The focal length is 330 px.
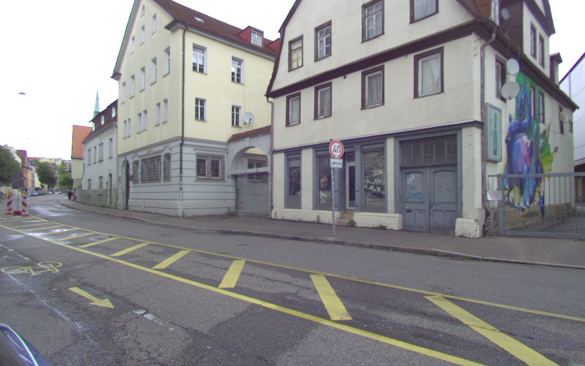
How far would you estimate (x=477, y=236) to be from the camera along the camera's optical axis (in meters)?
10.2

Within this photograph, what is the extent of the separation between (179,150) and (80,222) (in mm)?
6348

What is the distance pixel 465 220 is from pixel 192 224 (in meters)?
11.7

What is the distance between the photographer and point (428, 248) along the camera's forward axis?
884 cm

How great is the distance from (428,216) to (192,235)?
8638mm

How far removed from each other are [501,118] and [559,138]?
32.1ft

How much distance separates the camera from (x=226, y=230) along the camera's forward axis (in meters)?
13.3

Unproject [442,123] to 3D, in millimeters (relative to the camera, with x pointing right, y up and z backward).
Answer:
(5103, 1976, -11291)

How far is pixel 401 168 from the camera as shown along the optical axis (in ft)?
41.3

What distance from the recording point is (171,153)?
19656mm

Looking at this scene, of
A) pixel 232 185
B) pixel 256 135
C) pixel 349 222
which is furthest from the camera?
pixel 232 185

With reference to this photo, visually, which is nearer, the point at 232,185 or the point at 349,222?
the point at 349,222

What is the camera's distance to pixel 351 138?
14021 millimetres

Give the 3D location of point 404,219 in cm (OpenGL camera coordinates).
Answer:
(423, -133, -1247)

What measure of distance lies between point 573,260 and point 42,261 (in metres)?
11.6

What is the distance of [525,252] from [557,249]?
0.98 meters

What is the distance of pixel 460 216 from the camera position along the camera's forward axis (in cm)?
1087

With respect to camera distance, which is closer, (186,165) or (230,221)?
(230,221)

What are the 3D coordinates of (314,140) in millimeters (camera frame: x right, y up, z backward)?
(1028, 1912, -15488)

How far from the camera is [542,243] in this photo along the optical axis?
30.8 feet

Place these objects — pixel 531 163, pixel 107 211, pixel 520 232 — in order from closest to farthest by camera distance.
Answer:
pixel 520 232
pixel 531 163
pixel 107 211

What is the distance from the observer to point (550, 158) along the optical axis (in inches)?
659

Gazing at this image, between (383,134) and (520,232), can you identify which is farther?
(383,134)
